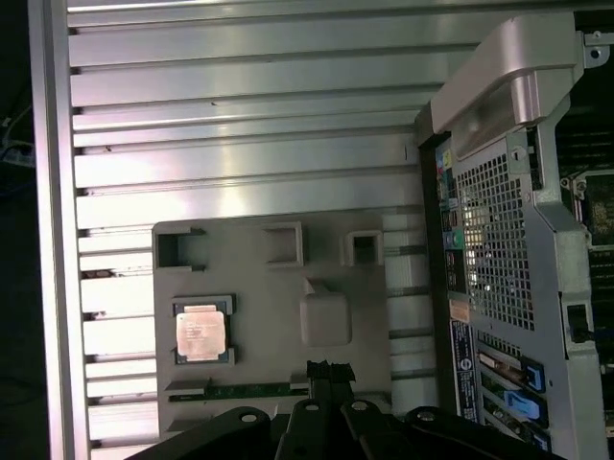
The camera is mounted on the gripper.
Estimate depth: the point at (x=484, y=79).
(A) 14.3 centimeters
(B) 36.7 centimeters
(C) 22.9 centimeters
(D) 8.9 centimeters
C
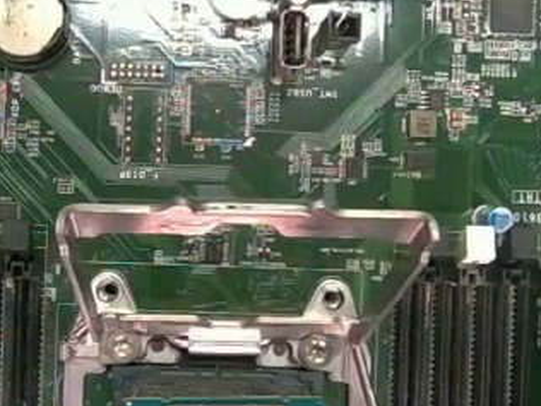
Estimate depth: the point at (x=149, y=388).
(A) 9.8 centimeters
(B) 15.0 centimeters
B
